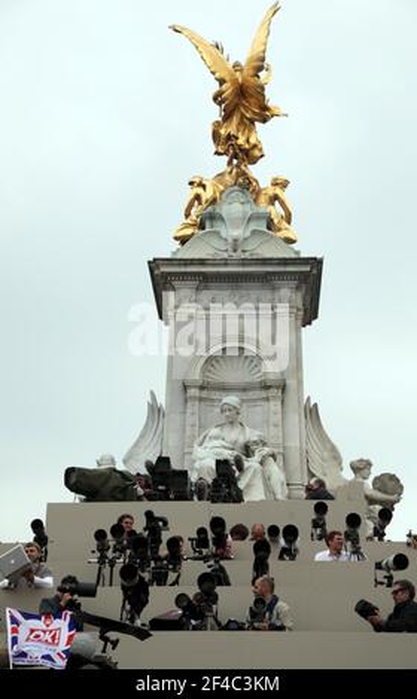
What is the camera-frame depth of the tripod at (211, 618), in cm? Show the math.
Opposite edges: (209, 608), (209, 630)
Physical span across the line of sight ~ 25.5 cm
Span in the image = 630 - 608 = 22 px
Focal length ~ 1230 px
Distance from the camera = focal length * physical span / span in the image = 1230 * 25.5 / 22 = 1425.7 cm
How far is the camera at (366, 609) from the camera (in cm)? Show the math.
Opposite edges: (357, 601), (377, 616)
Physical span across the line of sight ~ 27.0 cm
Span in the image = sqrt((377 - 357)**2 + (616 - 601)**2) = 25 px
Distance from the camera = focal length * physical span / span in the image = 1230 * 27.0 / 25 = 1328.4 cm
